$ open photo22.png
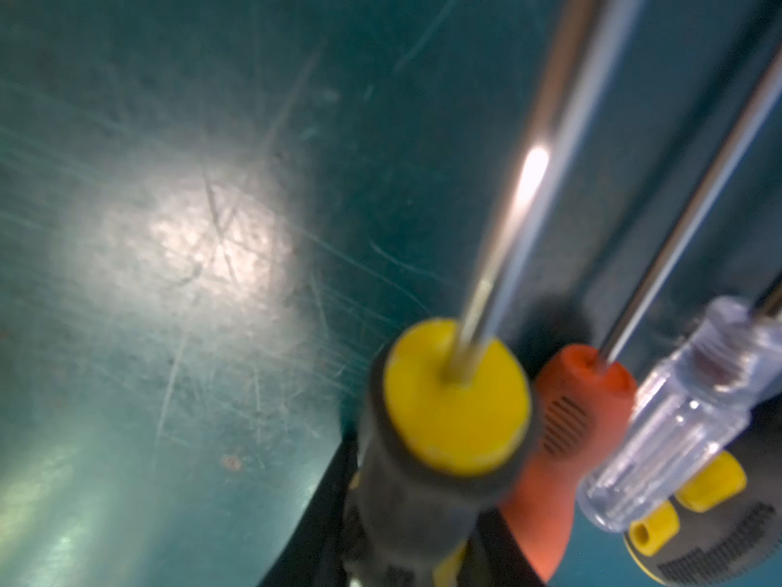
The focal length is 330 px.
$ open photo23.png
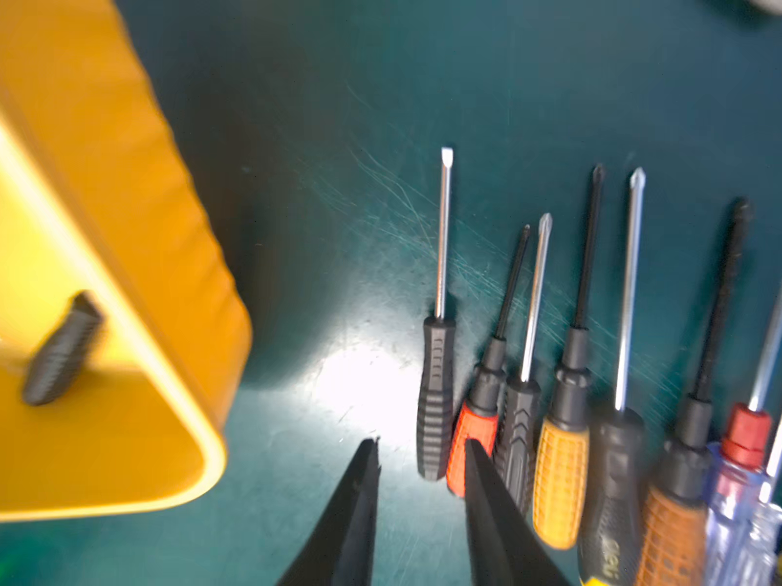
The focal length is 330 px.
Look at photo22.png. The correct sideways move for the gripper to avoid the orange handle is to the left.
